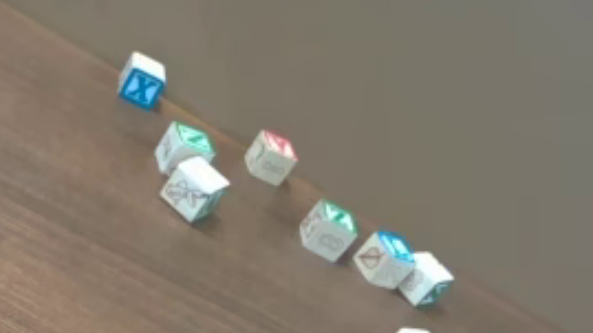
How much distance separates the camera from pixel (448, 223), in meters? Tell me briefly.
I'd estimate 0.679 meters.
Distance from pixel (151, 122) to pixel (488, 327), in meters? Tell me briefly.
That's roughly 0.332 meters.
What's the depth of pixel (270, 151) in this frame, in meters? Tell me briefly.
I'd say 0.588 meters.
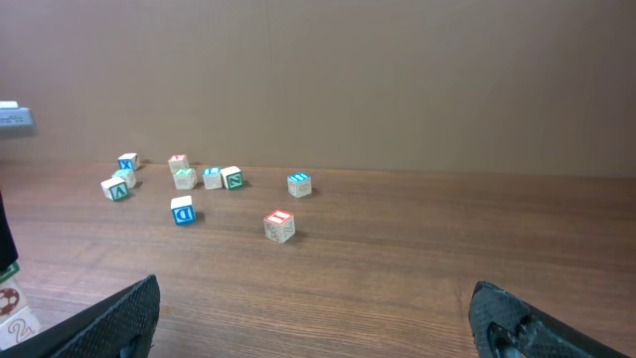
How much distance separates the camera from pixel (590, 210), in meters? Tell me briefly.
I'd estimate 0.463 meters.
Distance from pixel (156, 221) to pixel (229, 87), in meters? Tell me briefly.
That's roughly 0.281 meters.
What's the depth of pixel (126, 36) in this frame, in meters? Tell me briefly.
I'd say 0.612 meters.
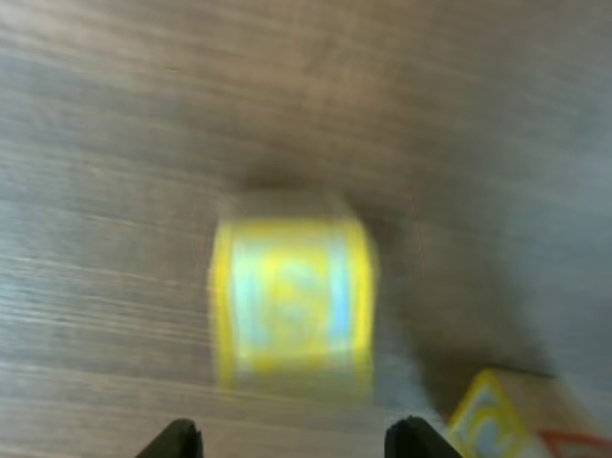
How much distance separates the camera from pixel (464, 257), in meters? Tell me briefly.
I'd estimate 0.159 meters.
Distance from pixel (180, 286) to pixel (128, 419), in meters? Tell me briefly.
That's roughly 0.051 meters.
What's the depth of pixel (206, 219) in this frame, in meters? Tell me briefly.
I'd say 0.145 meters.
